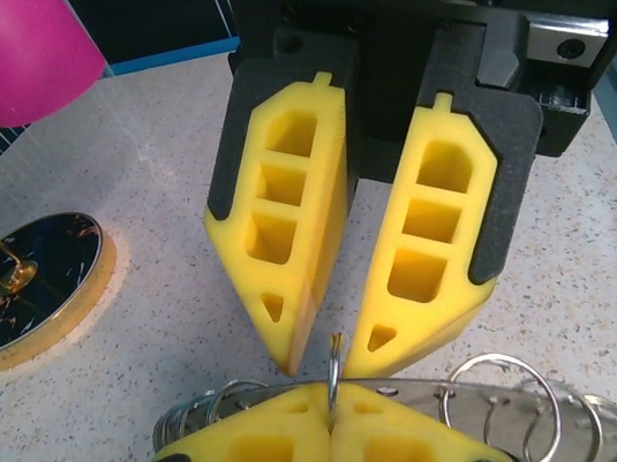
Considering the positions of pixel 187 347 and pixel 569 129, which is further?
pixel 187 347

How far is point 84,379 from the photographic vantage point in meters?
0.312

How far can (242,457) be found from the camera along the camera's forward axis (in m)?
0.072

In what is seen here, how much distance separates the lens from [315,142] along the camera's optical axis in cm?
9.8

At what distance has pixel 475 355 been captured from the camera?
24.1cm

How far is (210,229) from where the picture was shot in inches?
3.91

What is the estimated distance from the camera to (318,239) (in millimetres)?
98

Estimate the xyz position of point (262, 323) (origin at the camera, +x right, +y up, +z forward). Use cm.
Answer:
(-1.0, -2.0, 9.6)

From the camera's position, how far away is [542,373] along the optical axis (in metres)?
0.224

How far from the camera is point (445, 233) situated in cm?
9.7

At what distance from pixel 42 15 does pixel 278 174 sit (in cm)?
24.5

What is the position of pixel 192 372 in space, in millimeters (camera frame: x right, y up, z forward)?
(-75, -92, 290)

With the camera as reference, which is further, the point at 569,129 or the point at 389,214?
the point at 569,129

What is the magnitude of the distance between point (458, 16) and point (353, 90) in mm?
28

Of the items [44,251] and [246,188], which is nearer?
[246,188]

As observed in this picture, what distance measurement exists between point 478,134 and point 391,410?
0.057 meters

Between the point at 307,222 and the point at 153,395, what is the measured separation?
0.240 meters
